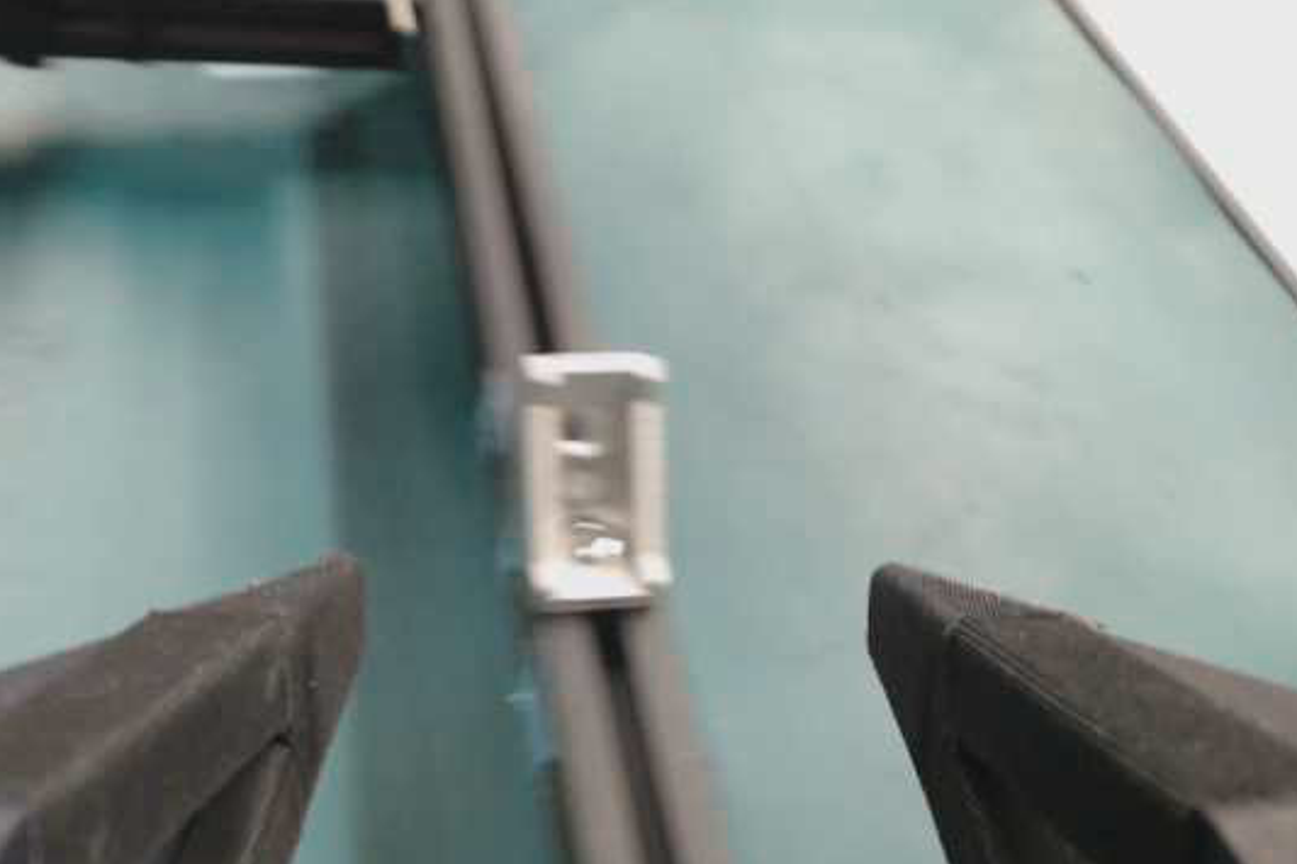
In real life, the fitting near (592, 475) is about 3.8 centimeters long.
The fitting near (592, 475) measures 2.2 centimeters across.
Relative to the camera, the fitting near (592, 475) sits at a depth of 24.2 centimeters.
